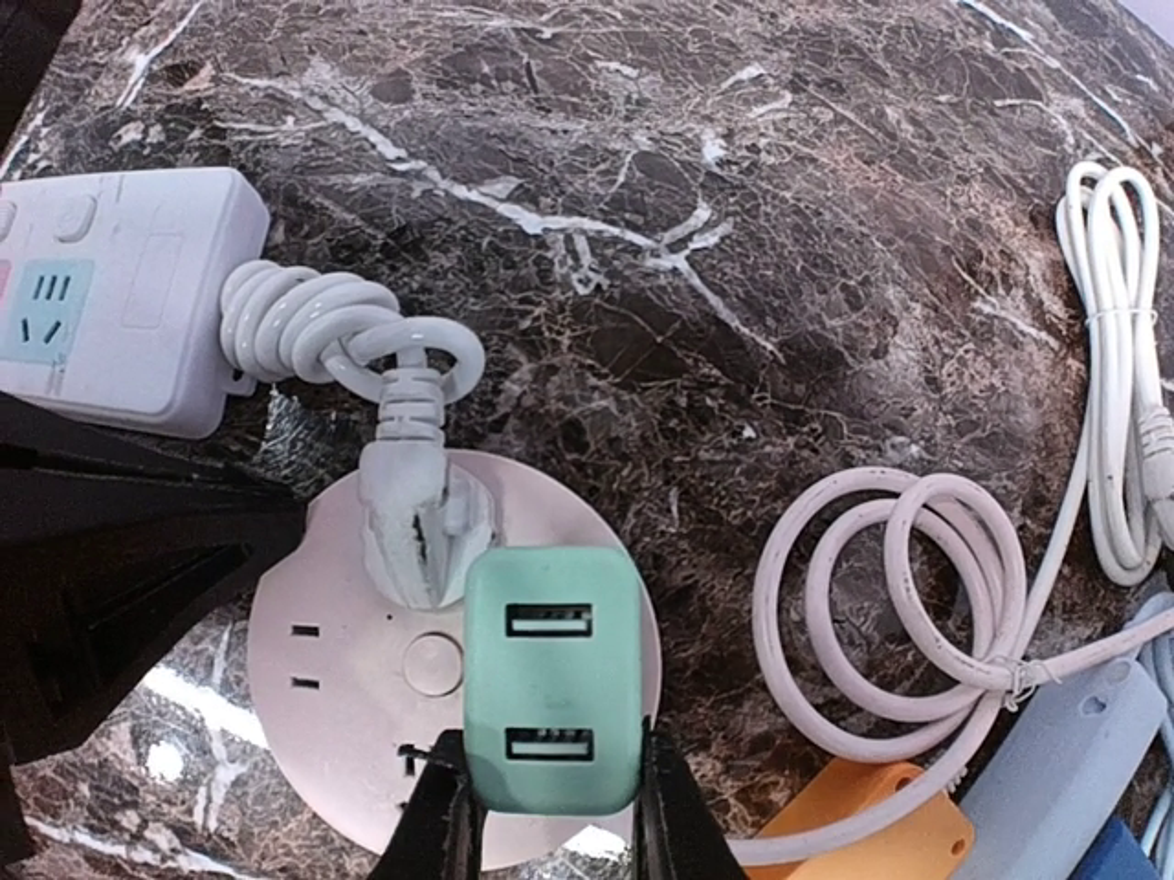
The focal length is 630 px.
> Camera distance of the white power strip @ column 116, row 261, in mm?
145 mm
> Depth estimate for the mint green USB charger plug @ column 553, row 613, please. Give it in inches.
3.3 in
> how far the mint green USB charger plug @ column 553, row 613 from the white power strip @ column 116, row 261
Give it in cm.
16.1 cm
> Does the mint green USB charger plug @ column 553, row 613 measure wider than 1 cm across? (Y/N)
Y
